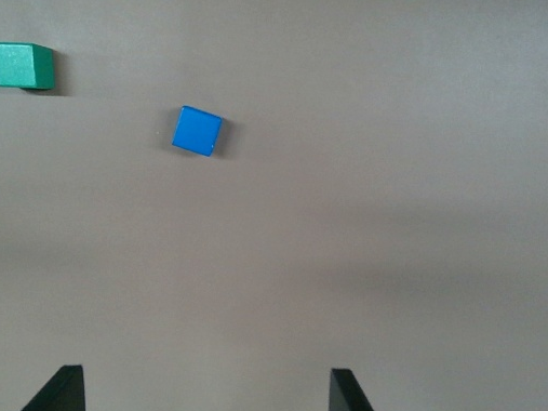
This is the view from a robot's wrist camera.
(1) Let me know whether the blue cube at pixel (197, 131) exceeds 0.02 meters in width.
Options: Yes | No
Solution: Yes
